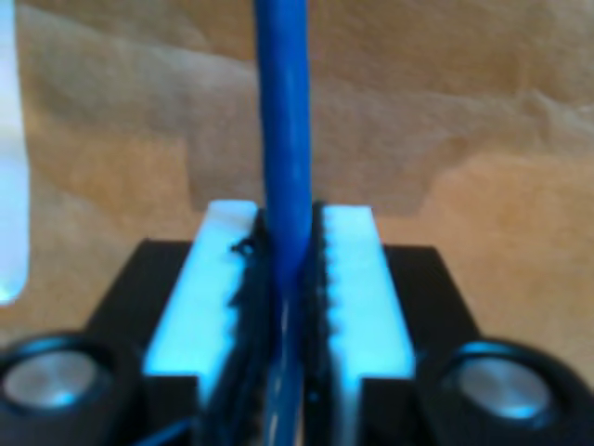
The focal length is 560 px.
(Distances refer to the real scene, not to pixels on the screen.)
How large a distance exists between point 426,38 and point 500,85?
13mm

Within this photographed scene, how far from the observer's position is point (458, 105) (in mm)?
87

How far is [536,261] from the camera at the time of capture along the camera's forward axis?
0.098 m

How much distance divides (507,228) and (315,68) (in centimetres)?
4.2

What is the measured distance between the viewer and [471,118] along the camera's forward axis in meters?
0.087

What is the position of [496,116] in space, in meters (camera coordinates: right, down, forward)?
(0.029, -0.016, 0.087)

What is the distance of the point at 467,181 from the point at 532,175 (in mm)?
10

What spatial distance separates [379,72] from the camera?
85 millimetres

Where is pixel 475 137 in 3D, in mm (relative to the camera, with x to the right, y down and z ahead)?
(27, -13, 89)

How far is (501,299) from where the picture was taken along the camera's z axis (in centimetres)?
10.2

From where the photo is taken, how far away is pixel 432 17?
81 mm

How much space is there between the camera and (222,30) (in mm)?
83

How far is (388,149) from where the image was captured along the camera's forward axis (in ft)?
0.297

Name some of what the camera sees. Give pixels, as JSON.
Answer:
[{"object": "cable", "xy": [284, 139]}]
